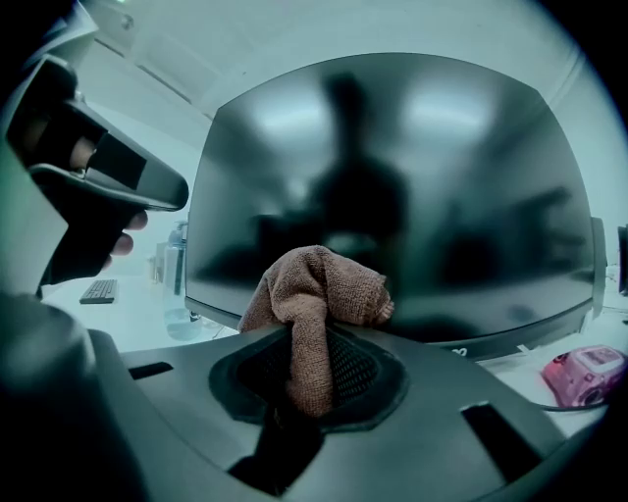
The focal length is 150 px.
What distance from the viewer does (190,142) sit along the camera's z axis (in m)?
1.563

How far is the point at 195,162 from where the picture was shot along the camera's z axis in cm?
165.1

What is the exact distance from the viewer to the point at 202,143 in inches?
68.42

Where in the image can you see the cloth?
(320,295)
